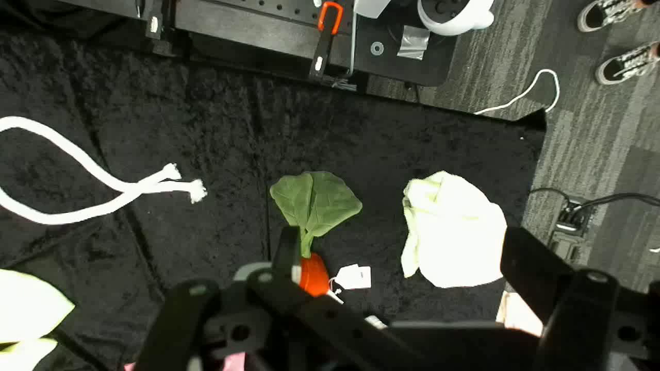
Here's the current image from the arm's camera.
Question: Can you tell me which is farther away, the spot at pixel [186, 227] or the spot at pixel [561, 56]? Reply in plain English.
Answer: The spot at pixel [561, 56].

Question: How far back from the lens is the spot at pixel [141, 26]? Reply in plain English.
Answer: The camera is 55.1 centimeters from the spot at pixel [141, 26].

Question: distance the dark green cloth at pixel [319, 201] and the spot at pixel [561, 56]
Reply in plain English.
Answer: Roughly 128.7 centimeters.

